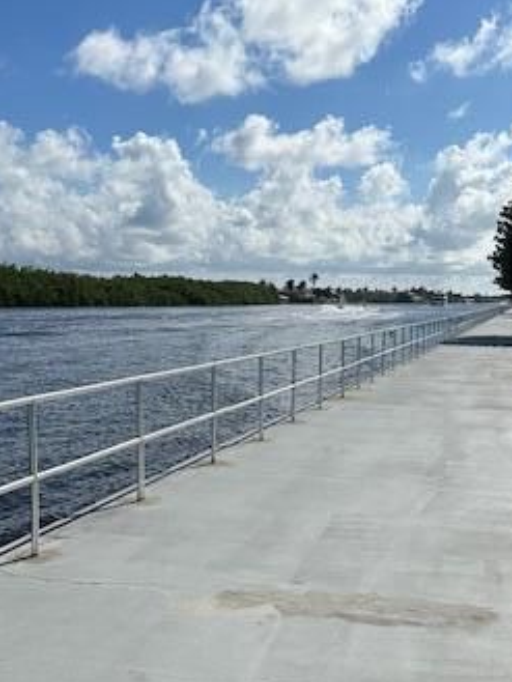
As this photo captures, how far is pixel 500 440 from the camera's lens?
1028cm

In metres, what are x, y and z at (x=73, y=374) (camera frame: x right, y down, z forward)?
(-6.06, 1.14, 31.60)

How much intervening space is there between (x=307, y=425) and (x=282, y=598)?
6.64 meters

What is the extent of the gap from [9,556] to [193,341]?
47982 mm

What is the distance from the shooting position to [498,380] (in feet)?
58.7

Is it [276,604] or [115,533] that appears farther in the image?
[115,533]

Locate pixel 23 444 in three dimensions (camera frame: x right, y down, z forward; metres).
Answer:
(-4.08, 1.85, 16.71)

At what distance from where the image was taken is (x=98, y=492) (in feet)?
40.0

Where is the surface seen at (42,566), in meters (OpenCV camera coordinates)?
(-1.22, 1.29, 5.36)

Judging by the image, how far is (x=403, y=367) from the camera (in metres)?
20.7

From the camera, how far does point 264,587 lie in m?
4.92

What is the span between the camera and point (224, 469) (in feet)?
27.8

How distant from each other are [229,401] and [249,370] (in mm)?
11675

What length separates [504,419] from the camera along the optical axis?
12.1 metres

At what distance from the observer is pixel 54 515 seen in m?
11.0

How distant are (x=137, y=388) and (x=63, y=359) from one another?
103 feet

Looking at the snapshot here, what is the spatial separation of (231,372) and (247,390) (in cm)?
794

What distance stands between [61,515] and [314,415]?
3519mm

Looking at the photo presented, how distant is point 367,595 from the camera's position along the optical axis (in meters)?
4.80
